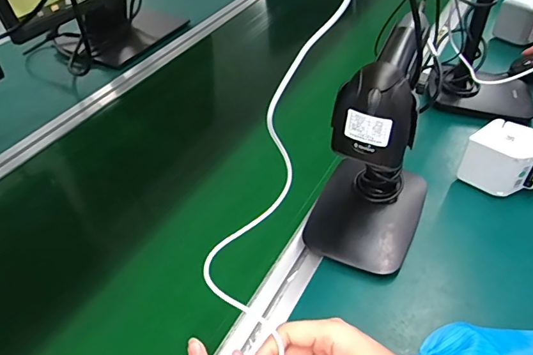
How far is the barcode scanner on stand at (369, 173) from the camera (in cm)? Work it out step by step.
Edges: (410, 12), (348, 265)
Actual size: about 27.3 cm
Apparent size = sqrt((410 - 348)^2 + (265 - 12)^2) = 260 px
Focal length: about 440 px
Depth = focal length * actual size / apparent size = 440 * 27.3 / 260 = 46.2 cm
